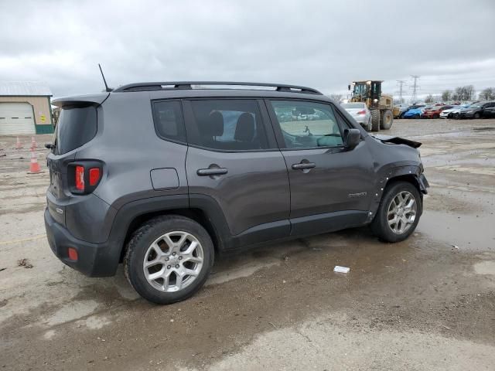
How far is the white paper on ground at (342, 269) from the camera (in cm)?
399.8
